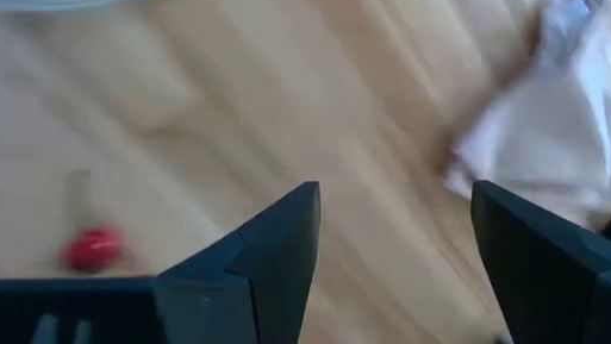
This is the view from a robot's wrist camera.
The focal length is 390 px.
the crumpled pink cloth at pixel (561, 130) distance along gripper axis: 9.8 inches.
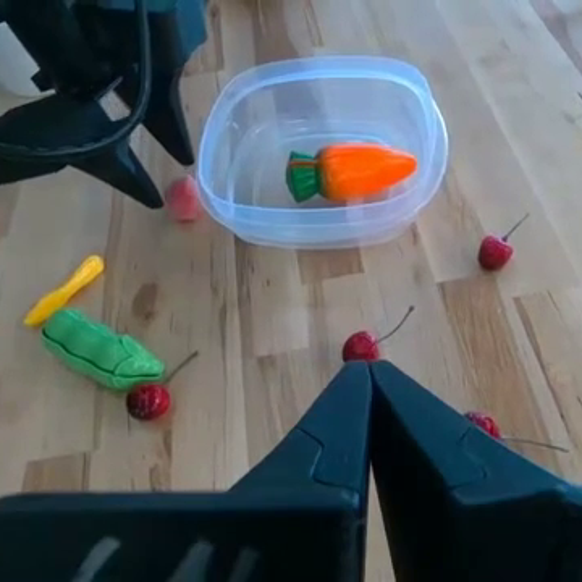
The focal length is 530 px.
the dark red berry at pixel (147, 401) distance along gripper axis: 6.8 inches.
